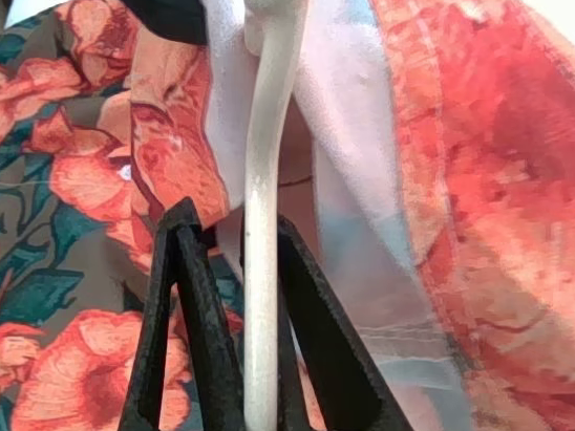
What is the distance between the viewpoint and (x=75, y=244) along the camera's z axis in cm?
37.3

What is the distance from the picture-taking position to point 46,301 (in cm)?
35.6

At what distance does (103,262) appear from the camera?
0.36 meters

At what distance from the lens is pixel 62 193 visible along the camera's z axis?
1.308 feet

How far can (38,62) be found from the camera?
19.33 inches

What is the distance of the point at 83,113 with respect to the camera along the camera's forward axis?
44.2 cm

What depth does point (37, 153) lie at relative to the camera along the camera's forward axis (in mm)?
425

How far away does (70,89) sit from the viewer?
1.533 ft

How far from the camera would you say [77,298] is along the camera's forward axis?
1.156 feet
